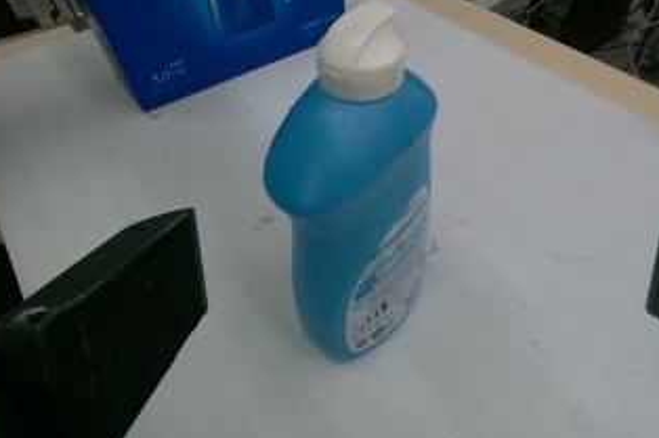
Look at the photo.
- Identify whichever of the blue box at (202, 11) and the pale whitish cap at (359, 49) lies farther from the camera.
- It's the blue box.
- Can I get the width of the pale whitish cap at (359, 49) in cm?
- 3.3cm or so.
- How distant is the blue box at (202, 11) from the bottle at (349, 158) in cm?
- Just about 33.8cm.
